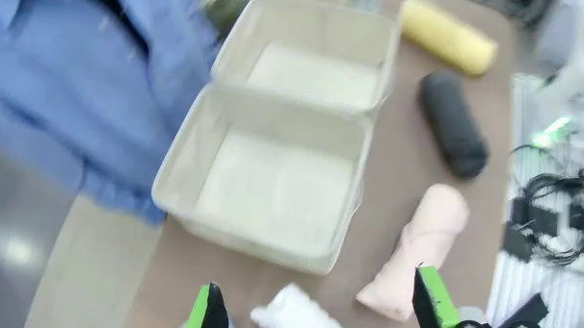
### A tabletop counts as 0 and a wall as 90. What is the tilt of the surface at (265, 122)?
86 deg.

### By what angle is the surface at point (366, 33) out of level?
86 deg.

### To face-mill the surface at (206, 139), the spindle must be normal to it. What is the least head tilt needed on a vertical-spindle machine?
83 deg.

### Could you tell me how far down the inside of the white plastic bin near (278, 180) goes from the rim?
13.3 centimetres.

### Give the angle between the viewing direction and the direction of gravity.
25 deg.

